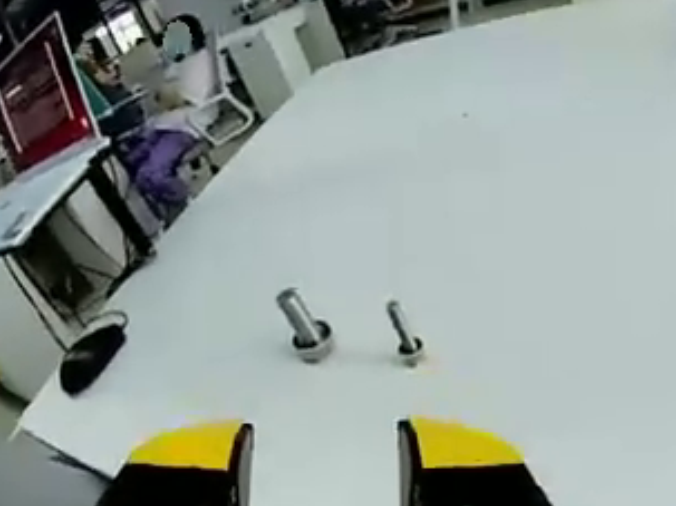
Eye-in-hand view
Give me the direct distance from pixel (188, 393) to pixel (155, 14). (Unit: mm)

6136

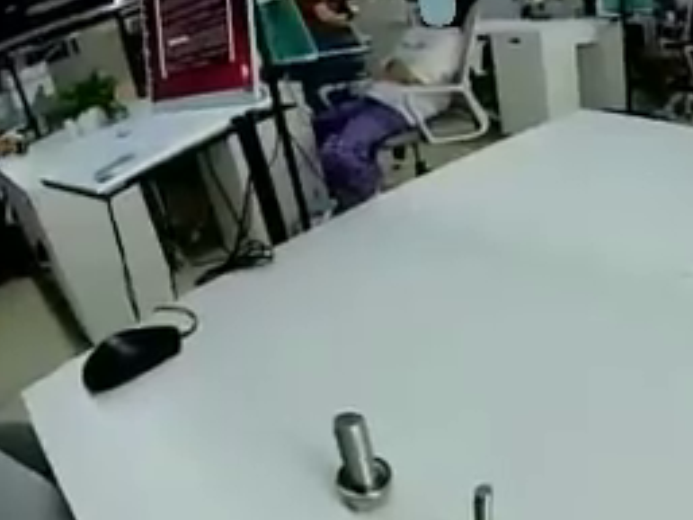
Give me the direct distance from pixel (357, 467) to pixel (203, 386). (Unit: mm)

220

